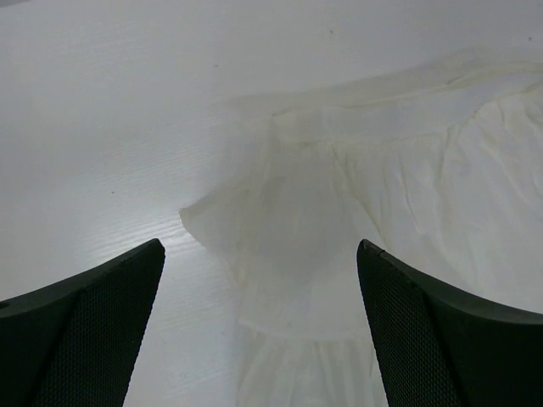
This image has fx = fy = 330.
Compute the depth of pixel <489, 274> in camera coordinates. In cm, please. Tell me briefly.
About 36.8 centimeters from the camera.
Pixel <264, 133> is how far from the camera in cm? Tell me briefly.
I'd estimate 34.3 centimeters.
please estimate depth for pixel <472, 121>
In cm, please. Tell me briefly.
Looks like 33.0 centimeters.
